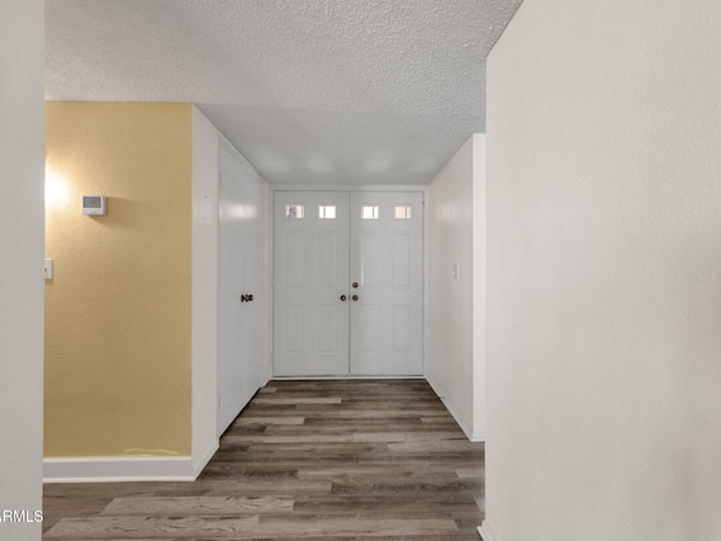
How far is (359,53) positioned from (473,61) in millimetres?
560

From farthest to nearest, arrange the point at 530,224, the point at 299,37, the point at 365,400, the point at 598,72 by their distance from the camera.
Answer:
the point at 365,400 → the point at 299,37 → the point at 530,224 → the point at 598,72

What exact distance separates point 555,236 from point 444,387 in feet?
9.46

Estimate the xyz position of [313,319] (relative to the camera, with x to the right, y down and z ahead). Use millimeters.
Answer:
(-571, 602, 4628)

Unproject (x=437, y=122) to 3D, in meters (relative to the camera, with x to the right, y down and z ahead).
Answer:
(0.53, -1.03, 2.64)

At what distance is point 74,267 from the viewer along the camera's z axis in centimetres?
234

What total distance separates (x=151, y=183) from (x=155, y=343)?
1.01 metres

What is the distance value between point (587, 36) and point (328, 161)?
2.74 m

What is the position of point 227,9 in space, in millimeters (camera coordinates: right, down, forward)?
(-530, -1039, 1510)

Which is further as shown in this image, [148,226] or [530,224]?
[148,226]

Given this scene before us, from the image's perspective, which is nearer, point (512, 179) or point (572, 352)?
point (572, 352)

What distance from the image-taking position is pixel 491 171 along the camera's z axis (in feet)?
5.94

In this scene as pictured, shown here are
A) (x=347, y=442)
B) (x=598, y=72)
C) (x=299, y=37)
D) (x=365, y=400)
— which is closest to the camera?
(x=598, y=72)

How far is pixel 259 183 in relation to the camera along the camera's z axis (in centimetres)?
414

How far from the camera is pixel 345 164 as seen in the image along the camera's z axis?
3696 mm

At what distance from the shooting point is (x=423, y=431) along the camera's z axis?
10.1 feet

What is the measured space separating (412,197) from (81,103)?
3321 millimetres

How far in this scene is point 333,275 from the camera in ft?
15.1

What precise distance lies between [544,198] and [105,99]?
2537 millimetres

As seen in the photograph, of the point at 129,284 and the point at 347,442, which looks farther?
the point at 347,442

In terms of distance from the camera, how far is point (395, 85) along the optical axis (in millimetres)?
2099

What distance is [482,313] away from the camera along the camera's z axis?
2.93m

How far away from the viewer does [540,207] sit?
133 centimetres
